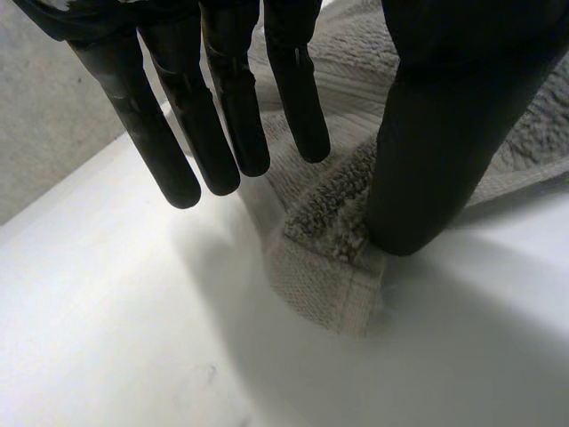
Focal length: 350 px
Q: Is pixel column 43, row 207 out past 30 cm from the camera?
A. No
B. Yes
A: B.
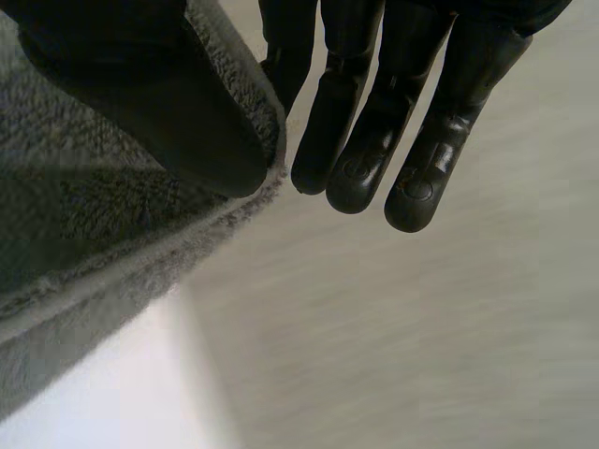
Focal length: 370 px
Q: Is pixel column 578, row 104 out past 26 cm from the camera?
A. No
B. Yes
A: B.
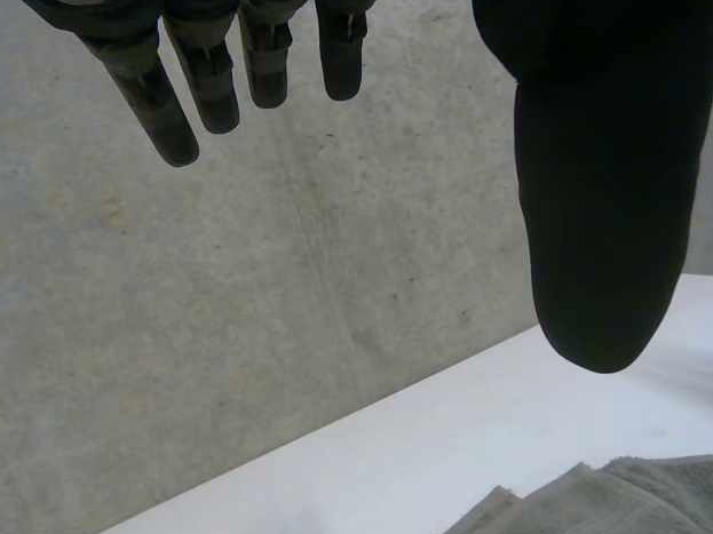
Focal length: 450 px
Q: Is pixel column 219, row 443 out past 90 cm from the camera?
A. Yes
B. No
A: B.
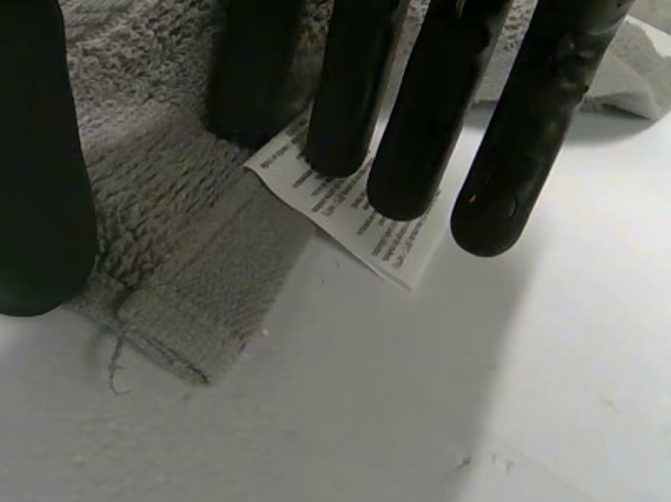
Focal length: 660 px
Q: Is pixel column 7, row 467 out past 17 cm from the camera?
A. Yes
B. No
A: B.
